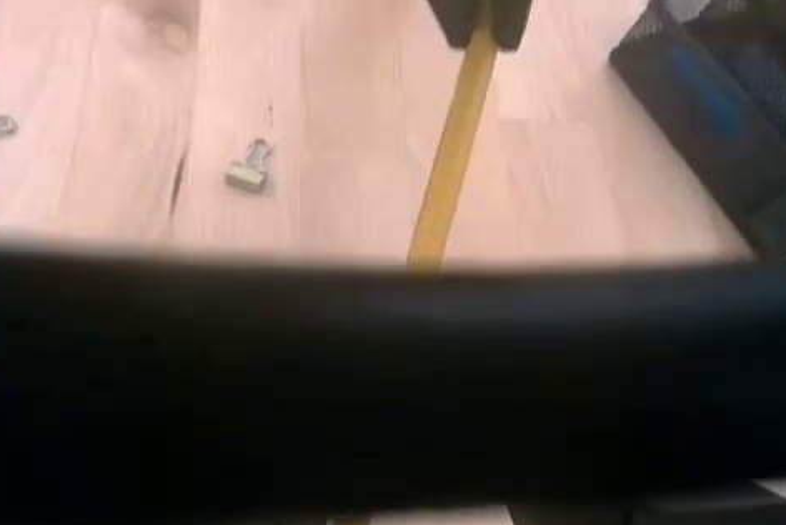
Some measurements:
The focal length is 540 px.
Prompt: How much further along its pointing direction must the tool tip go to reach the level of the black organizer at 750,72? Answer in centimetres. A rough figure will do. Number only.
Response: 19

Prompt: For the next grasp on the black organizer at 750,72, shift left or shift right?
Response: right

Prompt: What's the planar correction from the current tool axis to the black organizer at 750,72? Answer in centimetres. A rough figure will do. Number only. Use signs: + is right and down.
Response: (18, -6)

